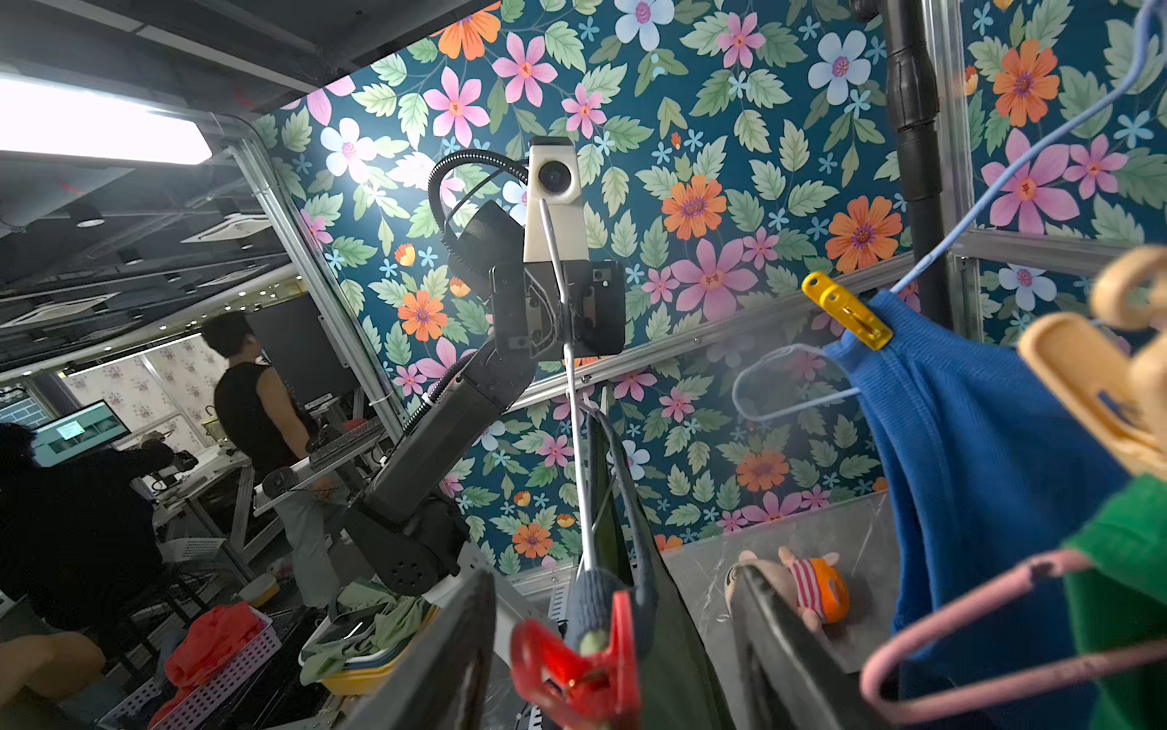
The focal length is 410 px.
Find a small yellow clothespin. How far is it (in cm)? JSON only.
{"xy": [828, 295], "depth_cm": 20.2}
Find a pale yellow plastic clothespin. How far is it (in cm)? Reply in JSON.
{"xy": [1088, 368], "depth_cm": 9.3}
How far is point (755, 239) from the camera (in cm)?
67.1
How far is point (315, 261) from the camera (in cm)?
70.8
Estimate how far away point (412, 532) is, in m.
0.455
